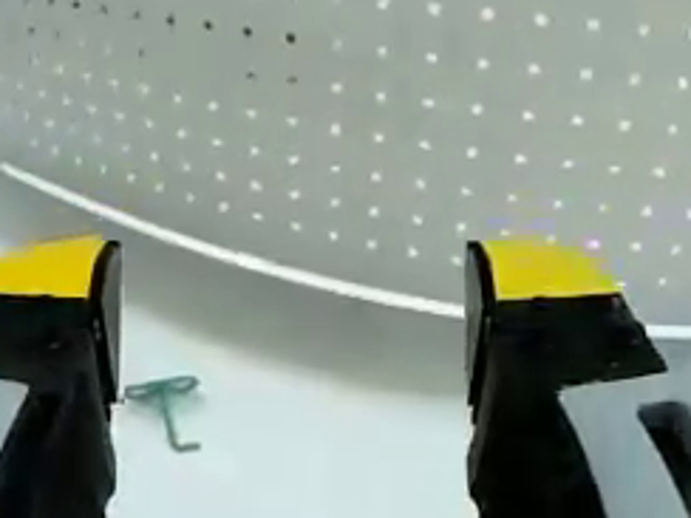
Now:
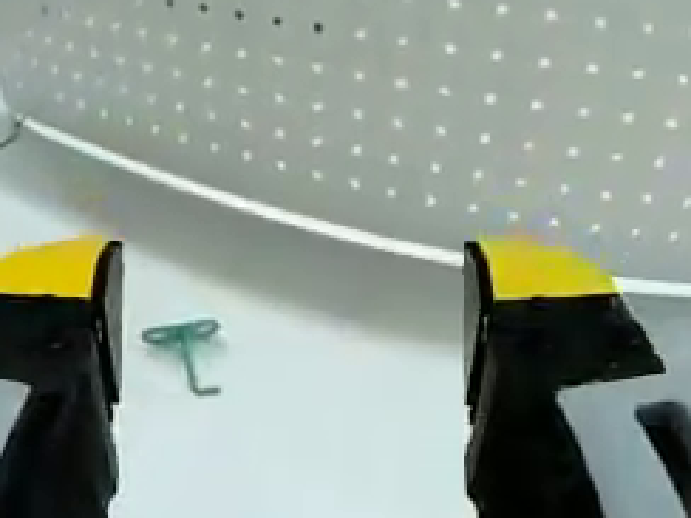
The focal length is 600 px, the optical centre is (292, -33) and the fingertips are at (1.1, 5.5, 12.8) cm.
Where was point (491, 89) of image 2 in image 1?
[472, 142]
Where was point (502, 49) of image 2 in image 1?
[483, 103]
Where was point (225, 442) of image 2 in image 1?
[210, 493]
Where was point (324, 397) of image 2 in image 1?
[309, 452]
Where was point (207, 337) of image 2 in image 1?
[186, 393]
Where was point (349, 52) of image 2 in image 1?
[325, 105]
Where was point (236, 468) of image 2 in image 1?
out of view
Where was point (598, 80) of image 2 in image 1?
[584, 132]
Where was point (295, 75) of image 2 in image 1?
[270, 127]
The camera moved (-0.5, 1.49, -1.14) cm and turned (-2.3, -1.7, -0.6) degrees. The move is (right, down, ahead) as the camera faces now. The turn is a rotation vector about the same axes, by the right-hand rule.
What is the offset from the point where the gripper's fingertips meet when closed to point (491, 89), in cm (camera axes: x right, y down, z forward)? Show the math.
Match in image 1: (472, 142)
Lens distortion: too large to triangulate
Estimated depth ≈ 30.4 cm
Right of the camera ≈ 10.6 cm
Down from the camera ≈ 6.5 cm
Offset = (right, down, depth) − fingertips = (10.6, 6.5, 30.4) − (1.1, 5.5, 12.8) = (9.5, 1.0, 17.6) cm
Between the fingers? no
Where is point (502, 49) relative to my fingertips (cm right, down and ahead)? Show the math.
Match in image 1: (483, 103)
Lens distortion: too large to triangulate
Estimated depth ≈ 29.5 cm
Right of the camera ≈ 10.9 cm
Down from the camera ≈ 4.2 cm
Offset = (right, down, depth) − fingertips = (10.9, 4.2, 29.5) − (1.1, 5.5, 12.8) = (9.8, -1.3, 16.7) cm
Between the fingers? no
